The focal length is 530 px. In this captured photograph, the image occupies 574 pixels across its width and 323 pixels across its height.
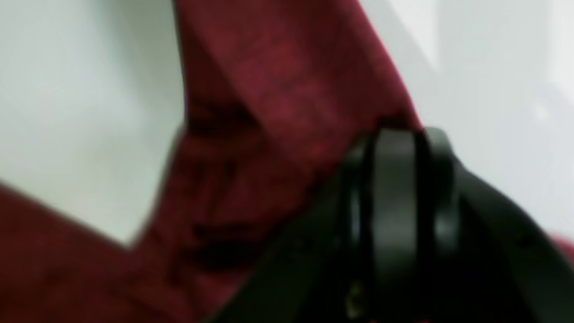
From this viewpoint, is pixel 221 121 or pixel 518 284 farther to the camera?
pixel 221 121

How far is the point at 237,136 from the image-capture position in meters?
0.19

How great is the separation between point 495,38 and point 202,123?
11.0 cm

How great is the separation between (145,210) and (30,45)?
65 mm

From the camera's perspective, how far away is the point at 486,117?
0.19m

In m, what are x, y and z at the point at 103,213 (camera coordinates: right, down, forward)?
(-0.061, 0.018, 0.201)

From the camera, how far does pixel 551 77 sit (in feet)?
0.60

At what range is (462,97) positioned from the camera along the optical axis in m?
0.19

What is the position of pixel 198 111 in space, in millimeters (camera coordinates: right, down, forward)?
(-29, -17, 195)

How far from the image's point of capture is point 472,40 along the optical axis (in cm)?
18.7

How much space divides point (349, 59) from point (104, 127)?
0.09m

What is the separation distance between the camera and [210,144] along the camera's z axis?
192 mm

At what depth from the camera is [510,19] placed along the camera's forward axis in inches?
7.27

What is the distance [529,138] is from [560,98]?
0.064ft

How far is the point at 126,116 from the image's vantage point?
197 mm

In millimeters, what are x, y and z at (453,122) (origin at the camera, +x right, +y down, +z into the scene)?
(62, -15, 189)

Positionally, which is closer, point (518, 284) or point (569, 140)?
point (518, 284)

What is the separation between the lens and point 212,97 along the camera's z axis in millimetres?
193

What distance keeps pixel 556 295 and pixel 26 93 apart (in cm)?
18.5

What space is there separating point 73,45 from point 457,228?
0.15 meters
